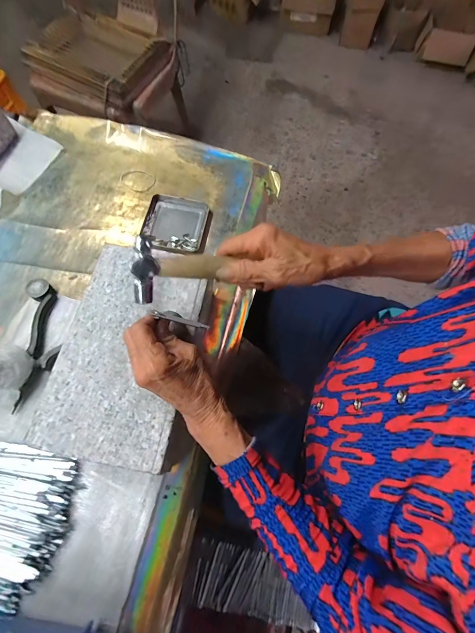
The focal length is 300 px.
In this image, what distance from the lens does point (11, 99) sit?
120.3 cm

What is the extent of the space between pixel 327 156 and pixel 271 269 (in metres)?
1.310

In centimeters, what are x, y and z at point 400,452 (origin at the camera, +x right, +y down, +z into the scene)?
(11.9, 10.0, 22.0)

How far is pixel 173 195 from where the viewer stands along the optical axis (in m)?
0.524

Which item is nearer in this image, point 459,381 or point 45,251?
point 459,381

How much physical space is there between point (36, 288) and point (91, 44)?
1.109 metres

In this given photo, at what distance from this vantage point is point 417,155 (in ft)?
4.312

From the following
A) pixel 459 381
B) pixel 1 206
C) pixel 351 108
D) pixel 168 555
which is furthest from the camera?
pixel 351 108

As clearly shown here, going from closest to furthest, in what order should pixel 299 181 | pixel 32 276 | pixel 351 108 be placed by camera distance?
pixel 32 276
pixel 299 181
pixel 351 108

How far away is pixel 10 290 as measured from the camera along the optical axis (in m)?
0.442

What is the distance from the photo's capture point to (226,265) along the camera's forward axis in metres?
0.291

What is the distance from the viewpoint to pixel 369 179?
4.162 ft

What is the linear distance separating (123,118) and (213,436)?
3.202ft

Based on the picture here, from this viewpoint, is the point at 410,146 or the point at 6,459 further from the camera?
the point at 410,146

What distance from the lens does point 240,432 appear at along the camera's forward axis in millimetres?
285

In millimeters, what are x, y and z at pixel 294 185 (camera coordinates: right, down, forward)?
(239, -551, 1267)

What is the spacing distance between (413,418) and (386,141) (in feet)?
4.913

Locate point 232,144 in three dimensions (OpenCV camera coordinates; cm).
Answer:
(-2.1, -76.9, 135.0)

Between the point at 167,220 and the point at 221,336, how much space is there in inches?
8.68

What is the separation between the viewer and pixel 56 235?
48.2 cm

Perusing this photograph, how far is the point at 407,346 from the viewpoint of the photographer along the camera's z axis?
0.266 metres

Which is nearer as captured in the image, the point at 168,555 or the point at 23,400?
the point at 168,555

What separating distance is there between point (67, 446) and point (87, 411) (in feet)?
0.117
